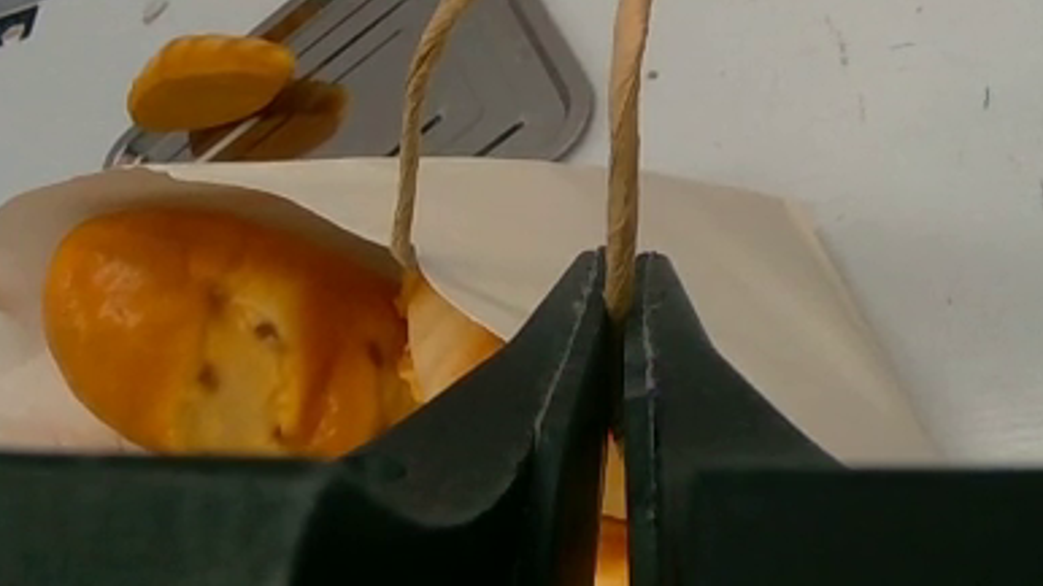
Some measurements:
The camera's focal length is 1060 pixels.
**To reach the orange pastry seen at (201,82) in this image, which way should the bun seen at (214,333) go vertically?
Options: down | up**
up

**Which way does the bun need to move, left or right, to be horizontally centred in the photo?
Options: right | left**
right

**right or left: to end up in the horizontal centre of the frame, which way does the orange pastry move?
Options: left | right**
right

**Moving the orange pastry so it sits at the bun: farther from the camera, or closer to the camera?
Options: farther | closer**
closer

